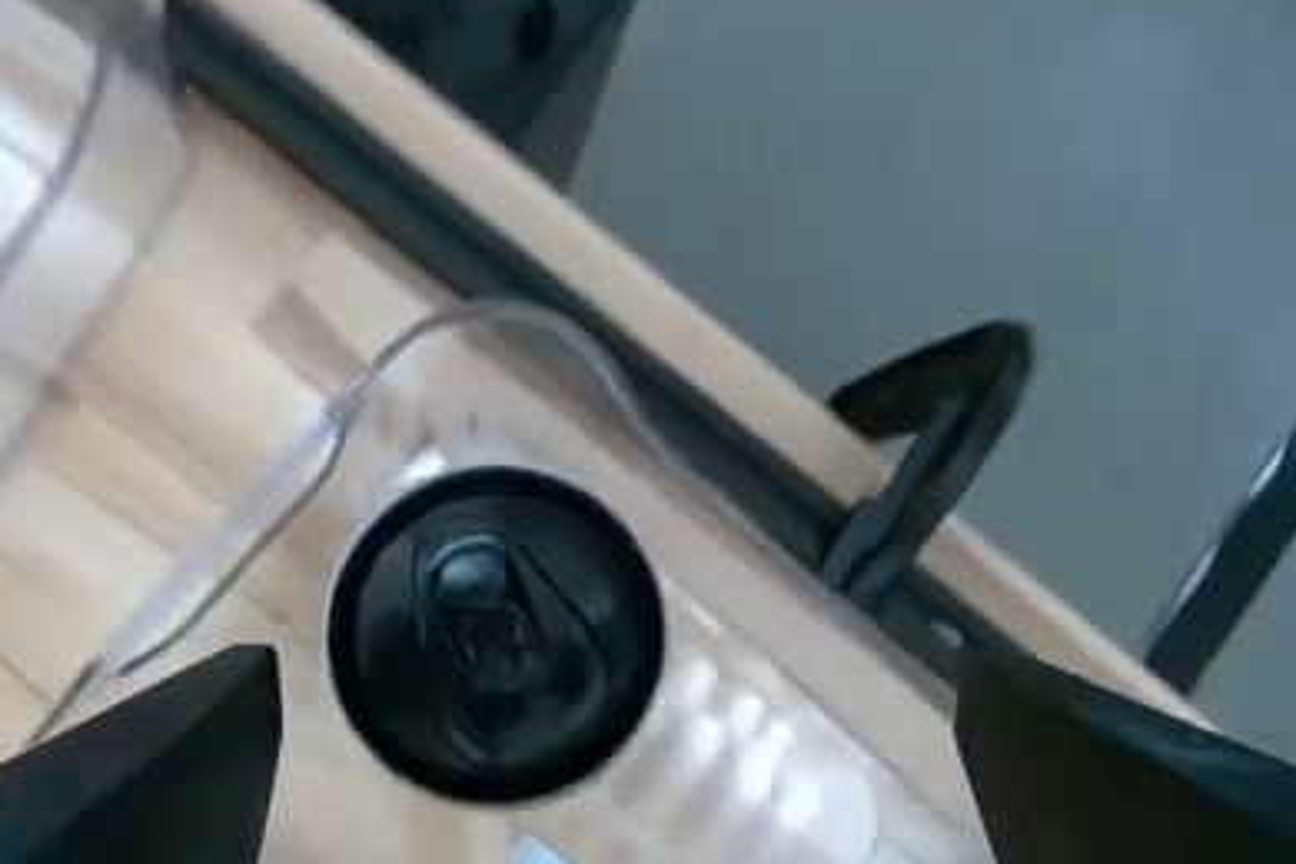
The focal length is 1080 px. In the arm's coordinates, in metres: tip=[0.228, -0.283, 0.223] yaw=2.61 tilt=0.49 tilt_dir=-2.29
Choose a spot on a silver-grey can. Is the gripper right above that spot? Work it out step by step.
Silver-grey can: at (496, 629)
Spot straight below the gripper: (553, 678)
Offset right in the image ≈ -0.010 m
Offset up in the image ≈ 0.008 m
Image right, in the arm's axes = (cos(yaw), sin(yaw)) = (cos(2.61), sin(2.61)) = (-0.862, 0.507)
Image up, in the arm's axes = (-sin(yaw), cos(yaw)) = (-0.507, -0.862)
Move = offset right × image right + offset up × image up = -0.010 × (-0.862, 0.507) + 0.008 × (-0.507, -0.862) = (0.005, -0.012) m
Goal = tip + move = (0.228, -0.283) + (0.005, -0.012) = (0.233, -0.295) m
Distance to move = √(0.005² + (-0.012)²) = 0.013 m
Lined up (within 0.02 m)? 0.013 < 0.02, so yes
